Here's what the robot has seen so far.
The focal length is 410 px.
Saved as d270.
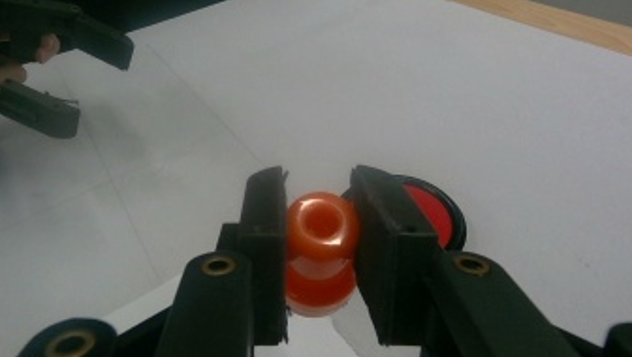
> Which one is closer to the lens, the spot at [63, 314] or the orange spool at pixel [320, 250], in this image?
The orange spool at pixel [320, 250] is closest.
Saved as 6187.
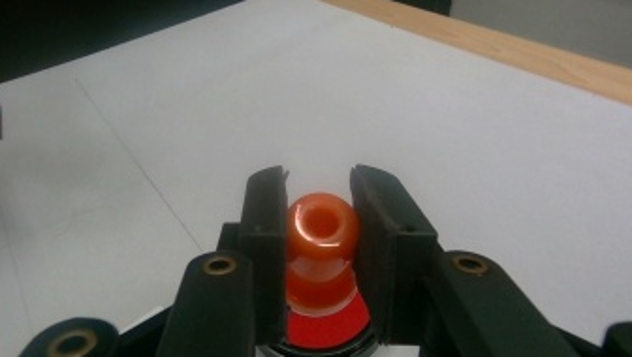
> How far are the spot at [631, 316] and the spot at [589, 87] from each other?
roughly 235 mm
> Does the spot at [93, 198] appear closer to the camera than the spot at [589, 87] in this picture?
Yes
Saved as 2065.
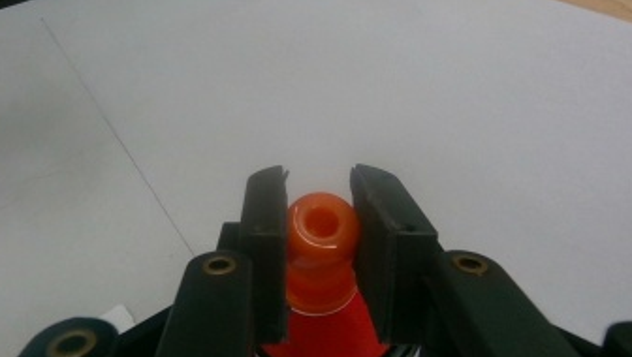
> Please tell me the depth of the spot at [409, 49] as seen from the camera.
265 mm, roughly.
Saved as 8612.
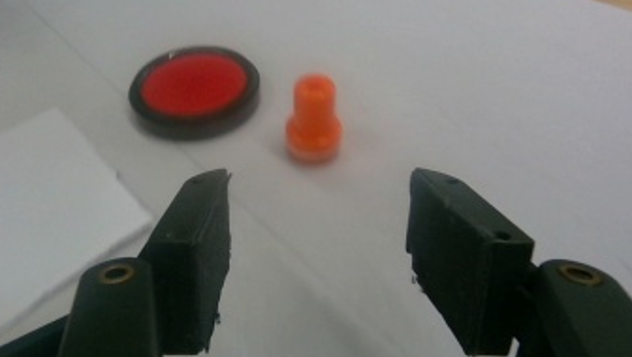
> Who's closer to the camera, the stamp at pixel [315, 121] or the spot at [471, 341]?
The spot at [471, 341] is closer to the camera.
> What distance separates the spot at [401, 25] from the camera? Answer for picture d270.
418 mm from the camera.
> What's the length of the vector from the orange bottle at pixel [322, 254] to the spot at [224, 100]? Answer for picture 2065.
Approximately 172 mm.
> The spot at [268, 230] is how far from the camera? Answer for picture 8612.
Its depth is about 166 mm.
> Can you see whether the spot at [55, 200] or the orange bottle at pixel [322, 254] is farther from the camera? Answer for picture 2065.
The spot at [55, 200] is farther.
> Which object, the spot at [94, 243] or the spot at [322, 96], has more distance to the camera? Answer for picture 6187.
The spot at [322, 96] lies farther out.
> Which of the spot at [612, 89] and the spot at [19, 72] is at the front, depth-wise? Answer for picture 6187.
The closer one is the spot at [612, 89].
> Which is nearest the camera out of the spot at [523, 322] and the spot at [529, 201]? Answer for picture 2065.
The spot at [523, 322] is closest.
